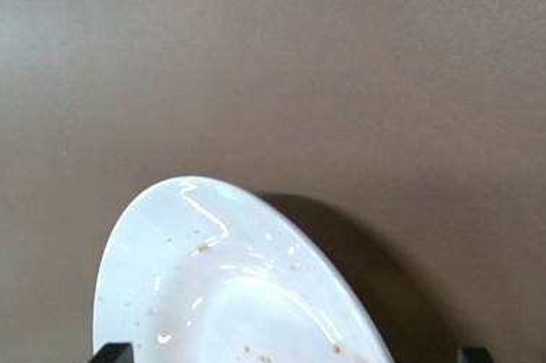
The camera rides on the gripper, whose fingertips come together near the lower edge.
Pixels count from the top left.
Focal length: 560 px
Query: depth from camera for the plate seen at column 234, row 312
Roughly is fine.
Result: Close to 26 centimetres.
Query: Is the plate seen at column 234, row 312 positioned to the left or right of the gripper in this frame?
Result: Pretty sure it's left.
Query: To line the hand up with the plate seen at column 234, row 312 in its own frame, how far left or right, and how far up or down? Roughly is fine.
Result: Move the gripper 4 centimetres left and 2 centimetres down.
